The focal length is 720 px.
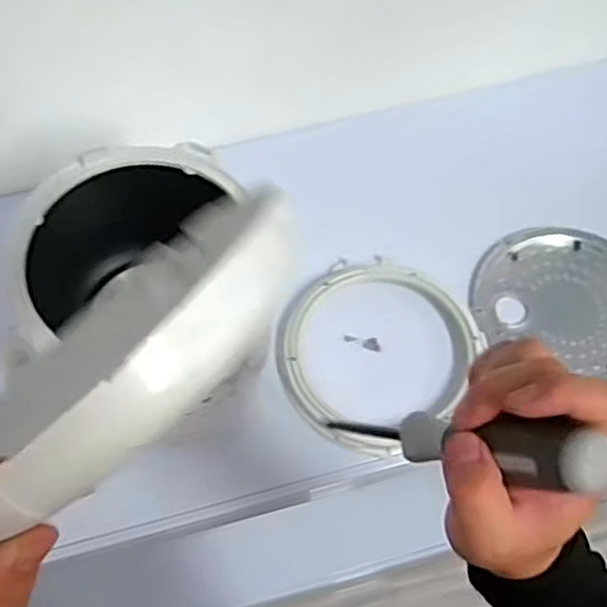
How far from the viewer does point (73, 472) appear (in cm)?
21.4

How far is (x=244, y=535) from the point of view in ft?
4.29

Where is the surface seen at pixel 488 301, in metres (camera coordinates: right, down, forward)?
(0.189, 0.004, 0.774)

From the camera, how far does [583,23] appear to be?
40.05 inches

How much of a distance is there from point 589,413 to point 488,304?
473 mm

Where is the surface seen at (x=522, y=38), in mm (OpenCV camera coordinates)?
(282, -336, 1053)

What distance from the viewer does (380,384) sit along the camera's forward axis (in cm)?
73.1

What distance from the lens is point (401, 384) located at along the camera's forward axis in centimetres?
73.8

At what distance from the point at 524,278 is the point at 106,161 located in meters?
0.44

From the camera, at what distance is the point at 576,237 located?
0.82 metres

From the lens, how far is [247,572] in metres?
1.30

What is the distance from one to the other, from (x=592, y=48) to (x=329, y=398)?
621 mm

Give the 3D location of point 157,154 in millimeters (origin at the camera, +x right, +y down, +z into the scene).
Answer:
(-120, -115, 604)

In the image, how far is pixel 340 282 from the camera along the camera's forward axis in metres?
0.75

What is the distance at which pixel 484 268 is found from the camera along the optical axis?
2.635ft
